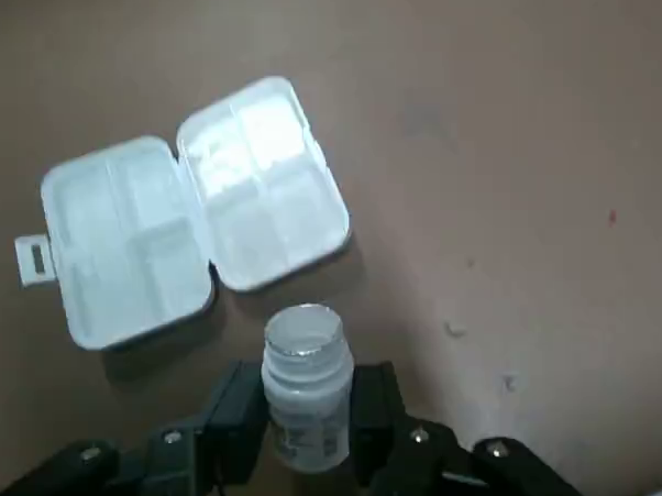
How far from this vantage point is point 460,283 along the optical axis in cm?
22.2

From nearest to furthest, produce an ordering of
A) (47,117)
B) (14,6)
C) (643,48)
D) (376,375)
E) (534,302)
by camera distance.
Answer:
1. (376,375)
2. (534,302)
3. (643,48)
4. (47,117)
5. (14,6)

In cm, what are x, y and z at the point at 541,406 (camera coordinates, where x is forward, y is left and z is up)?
(20.2, -10.2, -7.7)

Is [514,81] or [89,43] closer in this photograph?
[514,81]

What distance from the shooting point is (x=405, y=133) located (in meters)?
0.247

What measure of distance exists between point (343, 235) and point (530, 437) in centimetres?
13.2

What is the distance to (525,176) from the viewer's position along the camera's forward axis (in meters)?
0.232

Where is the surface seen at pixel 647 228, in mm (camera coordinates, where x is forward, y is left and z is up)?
(216, -164, 10)

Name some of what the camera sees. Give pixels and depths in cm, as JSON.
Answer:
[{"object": "small white plastic medicine bottle", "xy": [304, 361], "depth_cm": 12.1}, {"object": "open white plastic medicine box", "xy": [192, 241], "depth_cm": 23.1}]

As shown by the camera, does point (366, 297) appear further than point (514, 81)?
No

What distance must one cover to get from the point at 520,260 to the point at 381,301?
0.076 meters

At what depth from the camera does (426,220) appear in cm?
23.2

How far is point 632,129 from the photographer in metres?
0.230

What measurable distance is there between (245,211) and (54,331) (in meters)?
0.132

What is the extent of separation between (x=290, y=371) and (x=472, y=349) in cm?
12.4

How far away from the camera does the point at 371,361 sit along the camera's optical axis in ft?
0.714

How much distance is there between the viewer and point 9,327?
0.248 meters

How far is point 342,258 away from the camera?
23.3 cm
